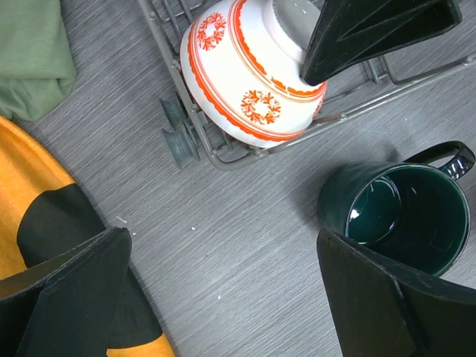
Input: In the camera image, does the mug at 405,210 fail to be on the gripper's right?
1. no
2. yes
Output: 1. no
Input: If the mug at 405,210 slid straight away from the gripper, which way would it move across this image, left or right?
1. right
2. left
Output: 1. right
